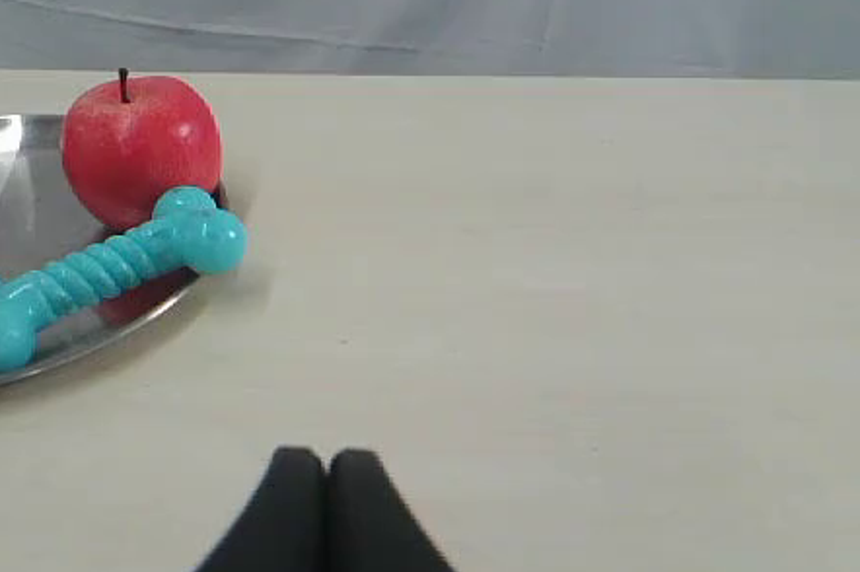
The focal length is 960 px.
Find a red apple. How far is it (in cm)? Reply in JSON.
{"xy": [139, 141], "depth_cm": 46.8}
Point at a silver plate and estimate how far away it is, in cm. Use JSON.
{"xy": [8, 218], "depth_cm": 51.7}
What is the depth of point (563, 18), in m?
1.04
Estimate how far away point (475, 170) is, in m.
0.56
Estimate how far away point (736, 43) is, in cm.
104.1
